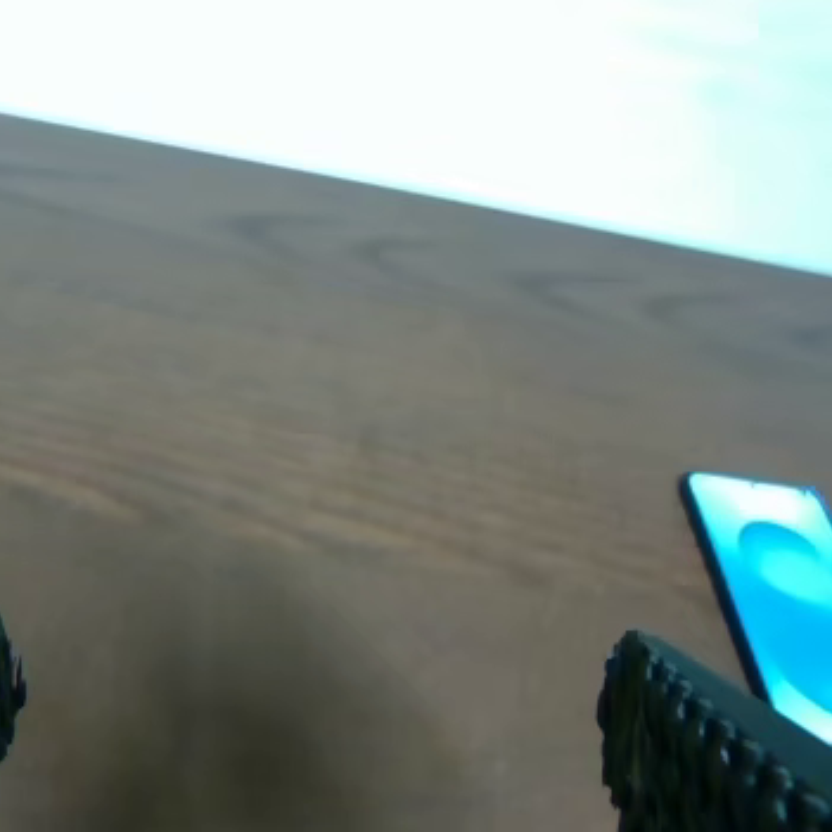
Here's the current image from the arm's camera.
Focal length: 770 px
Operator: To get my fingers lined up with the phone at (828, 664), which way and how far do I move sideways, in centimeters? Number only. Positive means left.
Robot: -21.8
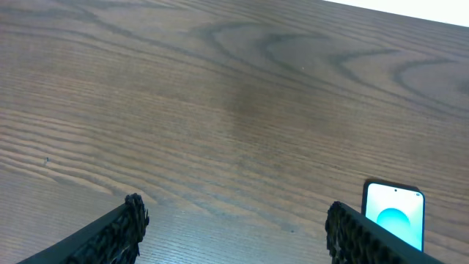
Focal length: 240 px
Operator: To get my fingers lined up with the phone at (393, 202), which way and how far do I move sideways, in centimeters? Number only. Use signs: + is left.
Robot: -20.0
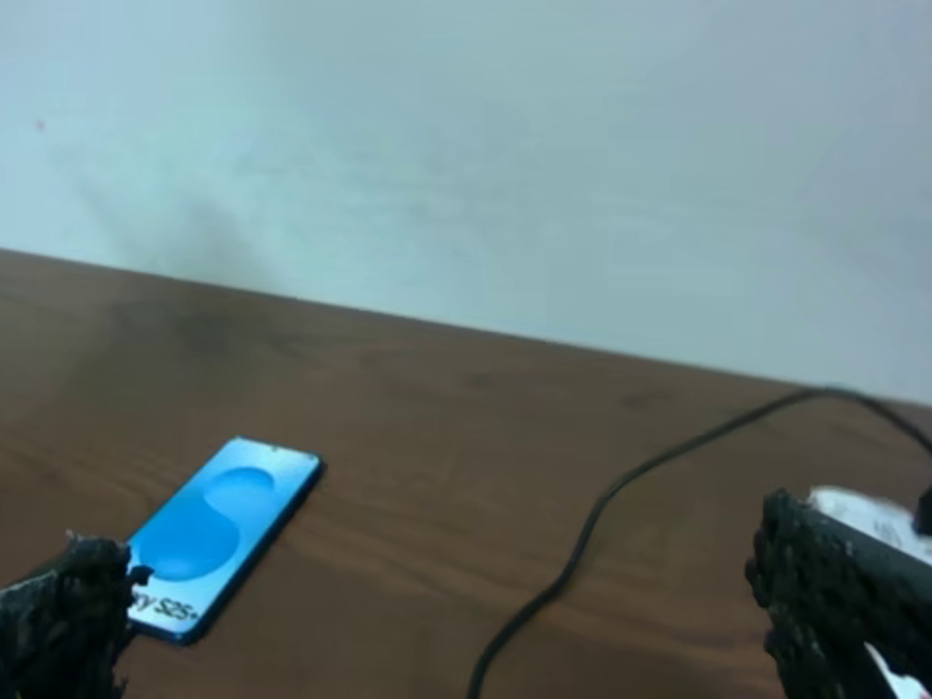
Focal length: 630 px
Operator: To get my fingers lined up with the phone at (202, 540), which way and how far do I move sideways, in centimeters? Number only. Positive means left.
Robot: 12.3
